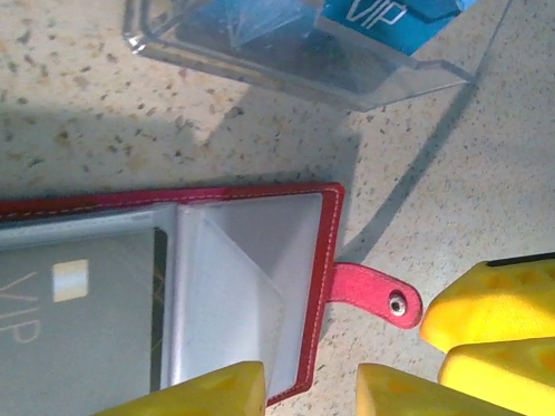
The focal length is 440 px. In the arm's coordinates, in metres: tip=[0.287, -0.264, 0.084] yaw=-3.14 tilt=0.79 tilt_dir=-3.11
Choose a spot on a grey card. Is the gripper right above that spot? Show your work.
Grey card: at (31, 310)
Where the gripper would land: (167, 275)
Gap right in the image ≈ -0.037 m
Gap up in the image ≈ 0.005 m (measured in the arm's xy plane; from this camera angle, the point appears below the landing spot)
Image right, in the arm's axes = (cos(yaw), sin(yaw)) = (cos(-3.14), sin(-3.14)) = (-1.000, -0.002)
Image up, in the arm's axes = (-sin(yaw), cos(yaw)) = (0.002, -1.000)
Move = gap right * image right + gap up * image up = -0.037 * (-1.000, -0.002) + 0.005 * (0.002, -1.000) = (0.037, -0.005) m
New position = tip + move = (0.287, -0.264) + (0.037, -0.005) = (0.324, -0.269) m
Distance to move = sqrt(0.037^2 + (-0.005)^2) = 0.037 m
Lined up (within 0.02 m)? 0.037 >= 0.02, so no
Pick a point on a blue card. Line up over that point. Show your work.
Blue card: at (393, 5)
Where the gripper would land: (167, 275)
Gap right in the image ≈ 0.072 m
Gap up in the image ≈ 0.074 m
Image right, in the arm's axes = (cos(yaw), sin(yaw)) = (cos(-3.14), sin(-3.14)) = (-1.000, -0.002)
Image up, in the arm's axes = (-sin(yaw), cos(yaw)) = (0.002, -1.000)
Move = gap right * image right + gap up * image up = 0.072 * (-1.000, -0.002) + 0.074 * (0.002, -1.000) = (-0.072, -0.074) m
New position = tip + move = (0.287, -0.264) + (-0.072, -0.074) = (0.215, -0.338) m
Distance to move = sqrt((-0.072)^2 + (-0.074)^2) = 0.103 m
Lined up already (within 0.02 m)? 0.103 >= 0.02, so no
